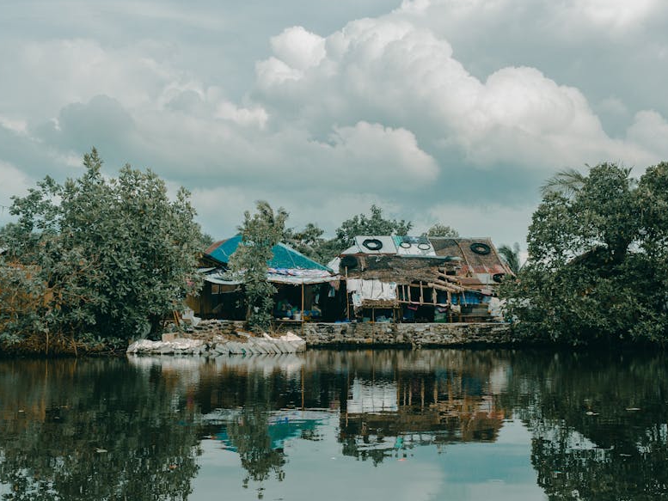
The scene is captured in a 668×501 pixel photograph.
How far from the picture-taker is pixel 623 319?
25.6m

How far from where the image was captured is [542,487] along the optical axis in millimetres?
5791

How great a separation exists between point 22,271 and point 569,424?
60.8ft

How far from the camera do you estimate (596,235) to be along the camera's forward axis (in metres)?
27.0

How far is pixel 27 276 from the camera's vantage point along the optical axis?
22793 millimetres

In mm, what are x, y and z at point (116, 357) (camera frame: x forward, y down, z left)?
(23337, 3423, 6963)

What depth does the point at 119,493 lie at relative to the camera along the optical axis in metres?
5.66

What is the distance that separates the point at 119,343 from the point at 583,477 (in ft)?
67.6

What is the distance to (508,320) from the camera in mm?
28732

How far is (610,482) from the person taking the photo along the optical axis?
19.1 feet

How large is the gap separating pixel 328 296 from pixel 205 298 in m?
5.63

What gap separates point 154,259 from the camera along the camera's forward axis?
82.4 ft

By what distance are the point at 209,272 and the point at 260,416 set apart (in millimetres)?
21104

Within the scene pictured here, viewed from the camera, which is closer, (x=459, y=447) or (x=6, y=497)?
(x=6, y=497)

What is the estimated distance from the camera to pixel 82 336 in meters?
23.8

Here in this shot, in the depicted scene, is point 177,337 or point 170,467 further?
point 177,337

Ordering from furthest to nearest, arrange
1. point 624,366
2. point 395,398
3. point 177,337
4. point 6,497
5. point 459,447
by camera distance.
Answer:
point 177,337 > point 624,366 > point 395,398 > point 459,447 > point 6,497

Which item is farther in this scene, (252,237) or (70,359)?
(252,237)

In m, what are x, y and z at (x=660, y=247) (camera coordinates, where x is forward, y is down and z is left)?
(26.28, -0.10, -12.11)

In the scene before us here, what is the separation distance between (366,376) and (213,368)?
4502mm

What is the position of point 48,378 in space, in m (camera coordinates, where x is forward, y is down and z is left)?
(15.71, 2.76, 6.13)

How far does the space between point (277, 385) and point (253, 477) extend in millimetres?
7675

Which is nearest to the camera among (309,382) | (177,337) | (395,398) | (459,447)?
(459,447)
